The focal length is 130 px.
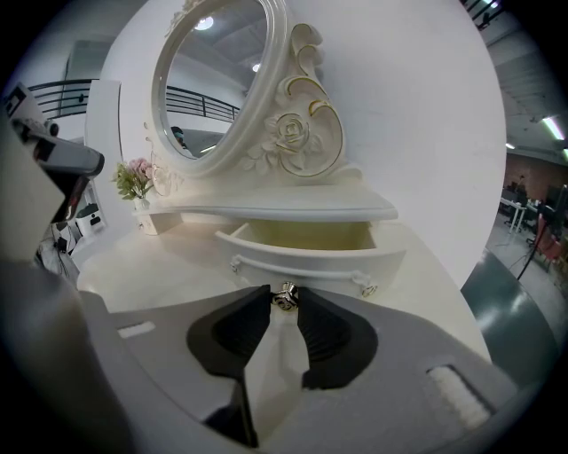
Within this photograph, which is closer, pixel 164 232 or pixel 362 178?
pixel 362 178

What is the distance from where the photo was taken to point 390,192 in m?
0.228

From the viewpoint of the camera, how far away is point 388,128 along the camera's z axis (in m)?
0.183

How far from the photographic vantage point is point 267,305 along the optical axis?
0.315ft

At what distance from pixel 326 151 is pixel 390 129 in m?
0.143

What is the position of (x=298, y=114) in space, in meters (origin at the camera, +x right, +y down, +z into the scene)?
(0.024, -0.182, 0.189)

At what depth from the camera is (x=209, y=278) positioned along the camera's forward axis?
16.5 centimetres

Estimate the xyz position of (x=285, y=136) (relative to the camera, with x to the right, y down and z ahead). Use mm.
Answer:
(1, -145, 199)

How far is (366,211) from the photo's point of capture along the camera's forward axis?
112 millimetres

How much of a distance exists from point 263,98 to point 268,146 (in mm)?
89

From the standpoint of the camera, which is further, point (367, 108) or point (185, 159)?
point (185, 159)

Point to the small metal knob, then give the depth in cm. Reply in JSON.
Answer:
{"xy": [284, 301], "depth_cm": 9.9}

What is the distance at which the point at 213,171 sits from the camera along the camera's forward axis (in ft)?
0.931

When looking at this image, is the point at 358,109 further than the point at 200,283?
Yes

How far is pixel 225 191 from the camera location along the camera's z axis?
308 millimetres

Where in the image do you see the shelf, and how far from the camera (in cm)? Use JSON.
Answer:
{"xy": [293, 212], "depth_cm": 12.9}

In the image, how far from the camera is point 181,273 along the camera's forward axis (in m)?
0.177

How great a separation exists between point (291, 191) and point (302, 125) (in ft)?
0.364

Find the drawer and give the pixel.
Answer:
(311,260)

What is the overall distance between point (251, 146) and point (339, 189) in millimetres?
187
